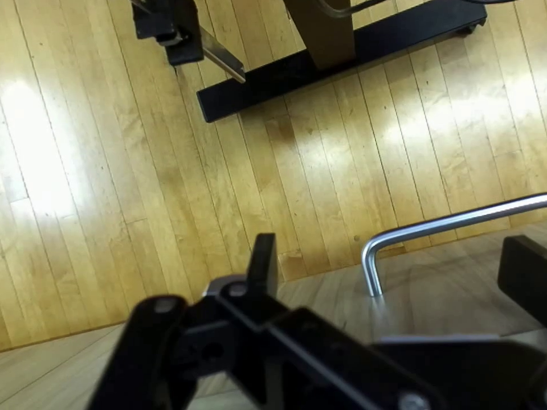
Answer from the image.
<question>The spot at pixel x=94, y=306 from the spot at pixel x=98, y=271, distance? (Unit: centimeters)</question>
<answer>Roughly 9.2 cm in a straight line.</answer>
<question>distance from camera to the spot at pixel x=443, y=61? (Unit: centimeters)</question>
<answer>Close to 87.8 cm.</answer>
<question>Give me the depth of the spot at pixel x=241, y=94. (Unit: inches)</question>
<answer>Somewhere near 35.6 in.</answer>
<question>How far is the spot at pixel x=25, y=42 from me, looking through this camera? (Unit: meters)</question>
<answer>Depth: 1.098 m.</answer>
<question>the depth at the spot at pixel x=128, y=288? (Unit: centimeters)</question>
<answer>I'd estimate 108.2 cm.</answer>
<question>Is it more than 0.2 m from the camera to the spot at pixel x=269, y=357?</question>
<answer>nope</answer>
